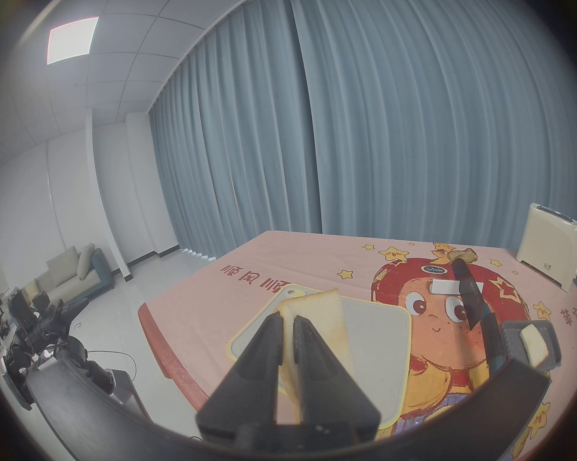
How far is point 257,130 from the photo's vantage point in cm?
112.1

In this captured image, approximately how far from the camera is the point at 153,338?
0.749ft

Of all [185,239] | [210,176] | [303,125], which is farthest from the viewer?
[185,239]

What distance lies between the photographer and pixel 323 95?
808 millimetres

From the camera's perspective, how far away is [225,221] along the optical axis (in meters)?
1.744

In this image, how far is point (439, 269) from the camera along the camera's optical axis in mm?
292

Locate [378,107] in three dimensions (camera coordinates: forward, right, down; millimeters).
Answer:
(690, 487, -679)

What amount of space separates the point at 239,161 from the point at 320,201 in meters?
0.832

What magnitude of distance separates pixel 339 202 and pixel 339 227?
173 millimetres

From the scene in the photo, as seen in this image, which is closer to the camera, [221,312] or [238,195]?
[221,312]

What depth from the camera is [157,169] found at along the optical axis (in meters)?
2.474

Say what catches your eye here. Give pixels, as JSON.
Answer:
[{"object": "black knife", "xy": [469, 293]}, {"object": "small dark tray", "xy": [513, 341]}]

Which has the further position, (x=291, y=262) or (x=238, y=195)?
(x=238, y=195)

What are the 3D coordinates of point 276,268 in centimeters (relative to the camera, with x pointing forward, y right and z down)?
(43.1, -3.3, 10.3)

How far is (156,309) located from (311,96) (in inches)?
48.17

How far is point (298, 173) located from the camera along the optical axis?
42.67 inches

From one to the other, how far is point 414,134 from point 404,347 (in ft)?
3.176

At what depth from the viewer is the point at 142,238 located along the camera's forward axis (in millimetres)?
2589
